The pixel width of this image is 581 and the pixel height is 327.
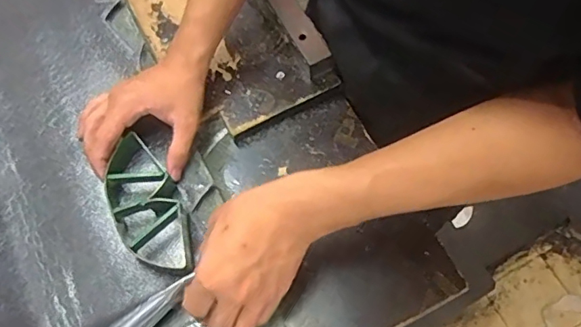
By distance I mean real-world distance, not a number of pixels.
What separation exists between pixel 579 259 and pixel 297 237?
4.599 feet

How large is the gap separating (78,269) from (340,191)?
269mm

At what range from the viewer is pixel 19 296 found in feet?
1.559

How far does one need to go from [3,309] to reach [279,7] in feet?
1.350

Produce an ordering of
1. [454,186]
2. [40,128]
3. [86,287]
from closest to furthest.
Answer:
1. [454,186]
2. [86,287]
3. [40,128]

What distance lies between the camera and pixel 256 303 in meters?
0.408

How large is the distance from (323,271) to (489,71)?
24.4 cm

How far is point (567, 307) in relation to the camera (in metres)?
1.424

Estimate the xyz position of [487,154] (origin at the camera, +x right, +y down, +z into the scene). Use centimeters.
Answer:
(14.6, -0.7, 36.9)

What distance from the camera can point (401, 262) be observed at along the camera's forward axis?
0.497 metres

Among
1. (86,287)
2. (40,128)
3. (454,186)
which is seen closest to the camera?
(454,186)

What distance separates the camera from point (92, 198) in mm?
511

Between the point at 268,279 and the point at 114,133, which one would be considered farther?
the point at 114,133

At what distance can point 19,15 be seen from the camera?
60.7 centimetres

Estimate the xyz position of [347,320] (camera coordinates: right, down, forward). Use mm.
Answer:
(54, 150, 481)

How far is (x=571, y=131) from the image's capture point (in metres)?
0.354

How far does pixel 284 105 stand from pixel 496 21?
267 millimetres

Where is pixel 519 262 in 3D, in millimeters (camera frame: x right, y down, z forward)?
(684, 295, 1486)

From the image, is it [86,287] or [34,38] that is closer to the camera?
[86,287]

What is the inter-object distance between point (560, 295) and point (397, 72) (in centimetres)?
128.7

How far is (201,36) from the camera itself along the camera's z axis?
0.509 metres

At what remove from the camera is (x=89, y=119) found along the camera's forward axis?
522mm

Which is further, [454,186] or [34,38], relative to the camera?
[34,38]
